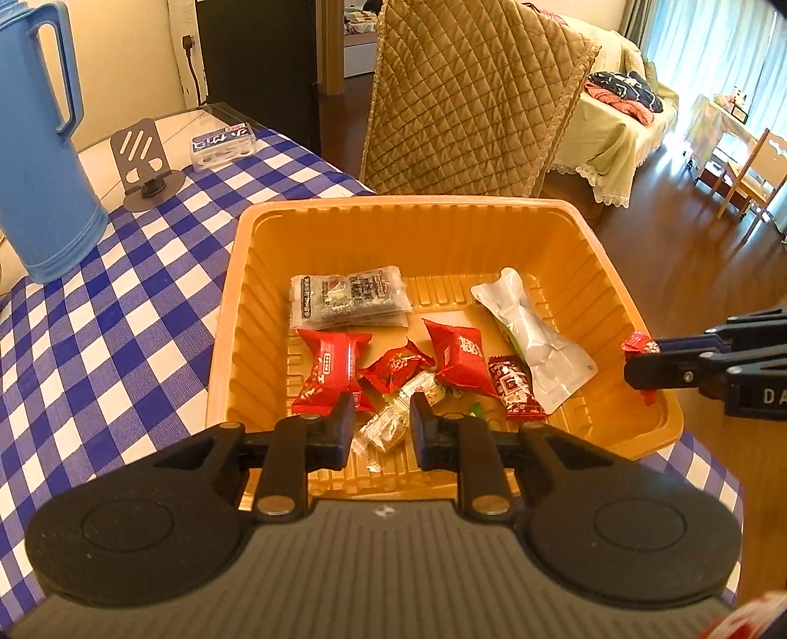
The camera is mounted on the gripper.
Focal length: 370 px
Does the silver pouch fall inside the right half of the frame? Answer in JSON.

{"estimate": "yes"}

So that the arms' paths don't cross, which object should the right-hand arm in the image handle, the grey packet at (348, 297) or the silver pouch? Answer in JSON.

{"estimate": "the silver pouch"}

Gust hitting the orange tray at (634, 314) on its centre-facing side: would it move right or left in the photo? Answer in JSON.

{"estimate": "right"}

